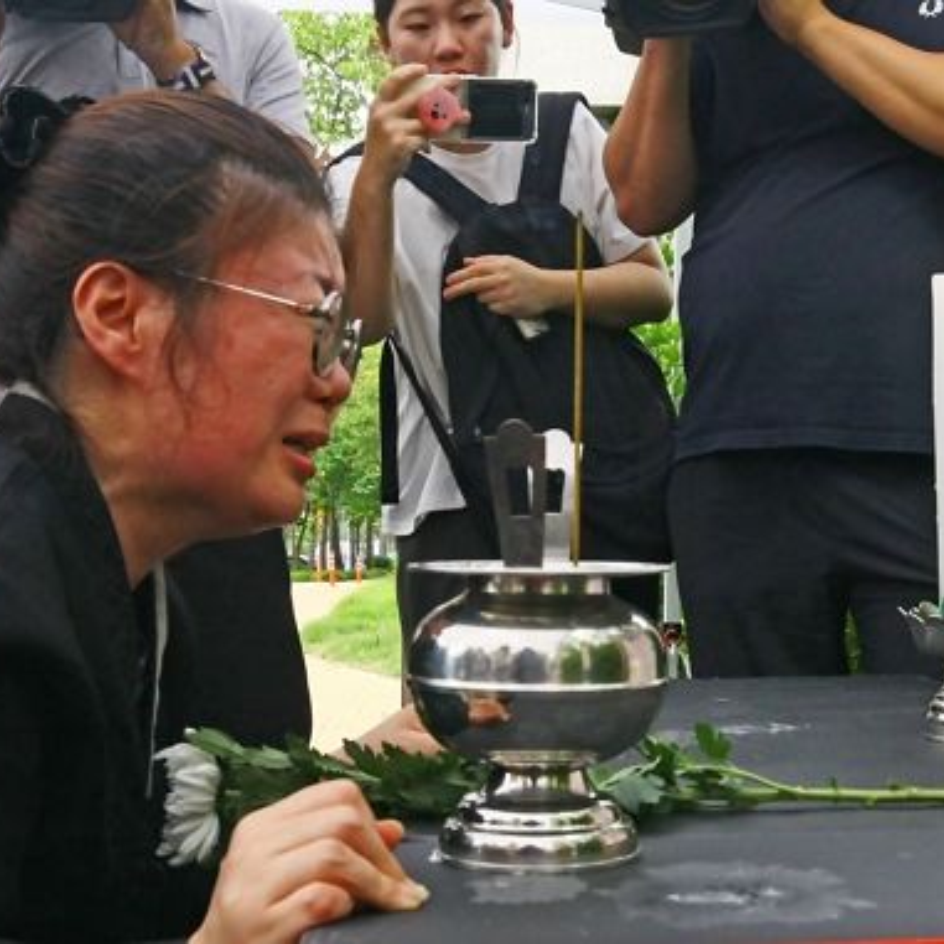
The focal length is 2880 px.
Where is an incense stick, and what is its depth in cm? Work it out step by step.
Pixel: (578, 387)
Opposite edges: (578, 214), (578, 561)
Size in the image = 561 − 214 = 347 px
Real size ≈ 16.7 cm
Depth = focal length × real size ÷ size in the image = 2880 × 16.7 ÷ 347 = 138.6 cm
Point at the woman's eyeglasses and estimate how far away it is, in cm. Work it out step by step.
Pixel: (325, 330)
Opposite edges: (174, 273), (360, 350)
Size in the image = √((360 − 174)² + (350 − 273)²) = 201 px
Real size ≈ 11.3 cm
Depth = focal length × real size ÷ size in the image = 2880 × 11.3 ÷ 201 = 161.9 cm
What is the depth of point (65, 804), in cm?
137.1
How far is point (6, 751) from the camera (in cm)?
131.4
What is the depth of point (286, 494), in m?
1.610
